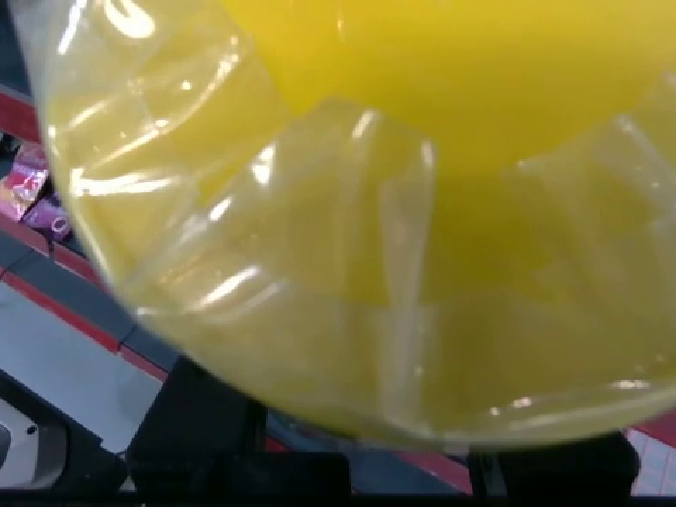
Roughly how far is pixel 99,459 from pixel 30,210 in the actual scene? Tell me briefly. It's about 26.9 inches.
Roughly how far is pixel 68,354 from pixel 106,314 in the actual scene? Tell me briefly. It's about 7.1 inches.
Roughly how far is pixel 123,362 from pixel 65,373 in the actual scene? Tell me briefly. It's about 6.4 inches.
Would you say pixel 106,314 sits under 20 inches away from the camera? no
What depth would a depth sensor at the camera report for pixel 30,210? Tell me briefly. 34.3 inches, roughly.
